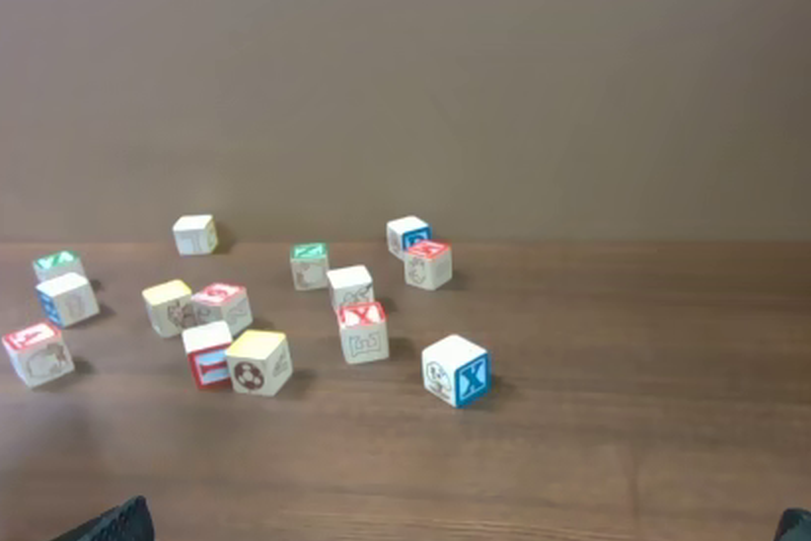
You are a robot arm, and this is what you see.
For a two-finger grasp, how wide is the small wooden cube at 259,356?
1.5 in wide.
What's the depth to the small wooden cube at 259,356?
Somewhere near 16.2 in.
